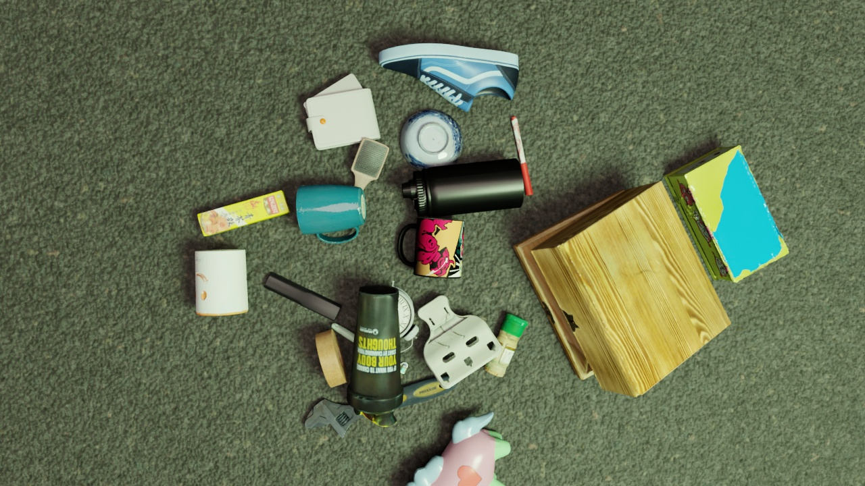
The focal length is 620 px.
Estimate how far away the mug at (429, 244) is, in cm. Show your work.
Edge pixels: (395, 248), (463, 248)
True size across the line of sight ≈ 11.7 cm
Size in pixels = 463 - 395 = 68 px
Depth = focal length · true size / size in pixels = 620 · 11.7 / 68 = 106.7 cm
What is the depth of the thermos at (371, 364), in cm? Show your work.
Edge pixels: (376, 284), (376, 424)
True size across the line of sight ≈ 23.2 cm
Size in pixels = 424 - 284 = 140 px
Depth = focal length · true size / size in pixels = 620 · 23.2 / 140 = 102.7 cm
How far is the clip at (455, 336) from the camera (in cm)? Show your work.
Edge pixels: (428, 301), (474, 372)
True size across the line of sight ≈ 14.8 cm
Size in pixels = √((474 - 428)² + (372 - 301)²) = 85 px
Depth = focal length · true size / size in pixels = 620 · 14.8 / 85 = 108.0 cm
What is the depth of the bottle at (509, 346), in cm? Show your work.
Edge pixels: (518, 316), (492, 374)
True size across the line of sight ≈ 11.3 cm
Size in pixels = √((518 - 492)² + (374 - 316)²) = 64 px
Depth = focal length · true size / size in pixels = 620 · 11.3 / 64 = 109.5 cm
